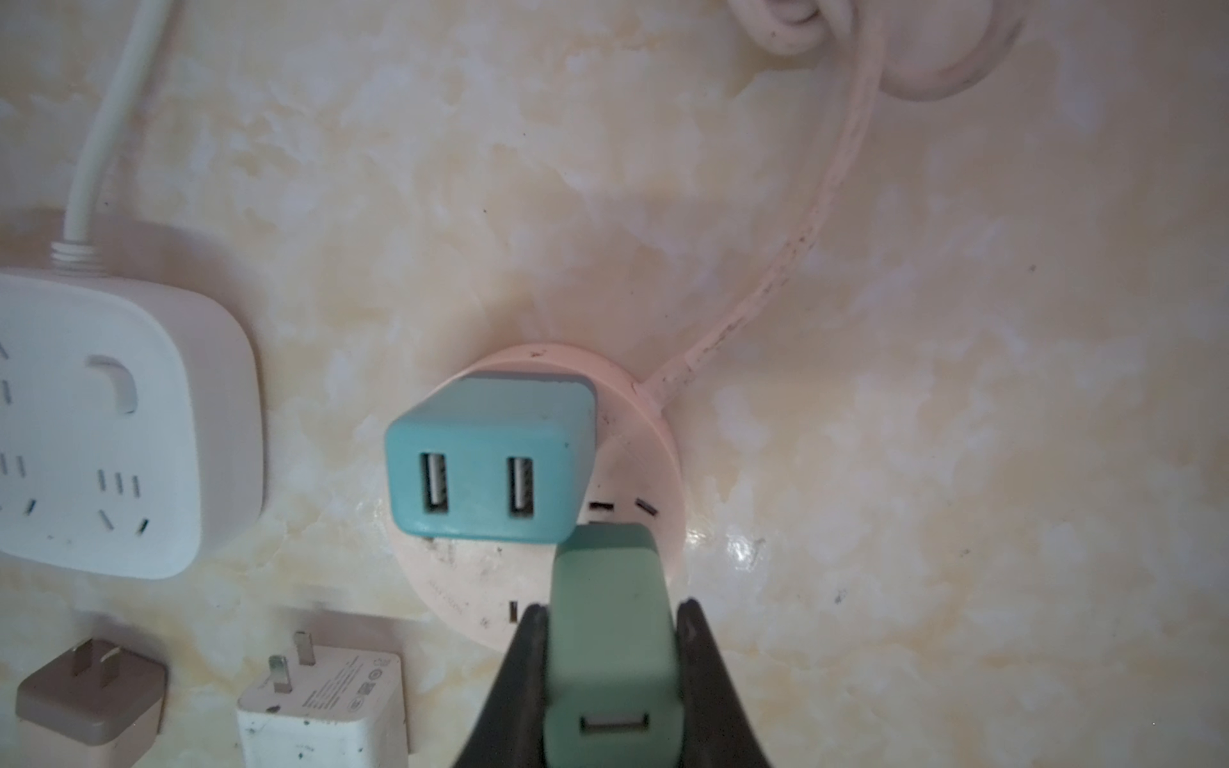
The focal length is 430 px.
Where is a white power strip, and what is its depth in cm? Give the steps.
Location: (130, 395)
Edges: (131, 280), (131, 576)
Size in the image = 576 - 280 = 296 px
Real size ≈ 9.8 cm
Distance = focal length × real size / size in the image = 430 × 9.8 / 296 = 14.2 cm
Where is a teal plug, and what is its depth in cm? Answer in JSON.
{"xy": [488, 452], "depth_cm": 8.6}
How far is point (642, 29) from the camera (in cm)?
13.4
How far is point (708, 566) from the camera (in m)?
0.17
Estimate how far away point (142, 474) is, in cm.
14.4
